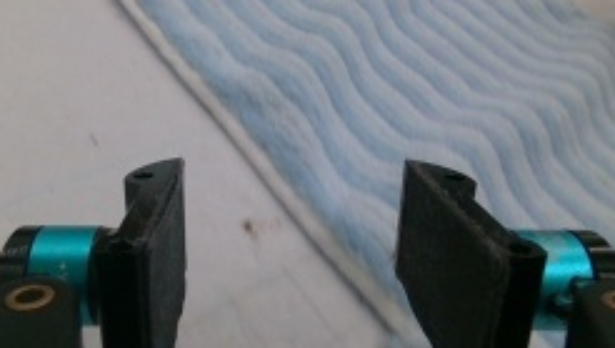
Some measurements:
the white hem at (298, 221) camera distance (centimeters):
17.2
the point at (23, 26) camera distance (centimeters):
19.2
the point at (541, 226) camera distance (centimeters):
20.6
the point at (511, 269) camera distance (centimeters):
7.6
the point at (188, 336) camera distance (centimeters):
13.5
